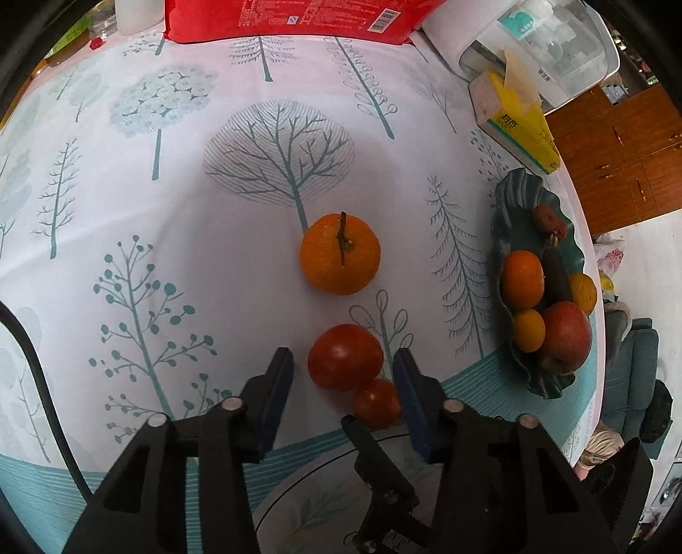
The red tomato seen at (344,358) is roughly 3 cm across.
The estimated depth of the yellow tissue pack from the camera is 19 cm.
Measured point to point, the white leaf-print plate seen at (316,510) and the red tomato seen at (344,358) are 11 cm apart.
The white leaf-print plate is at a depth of 12 cm.
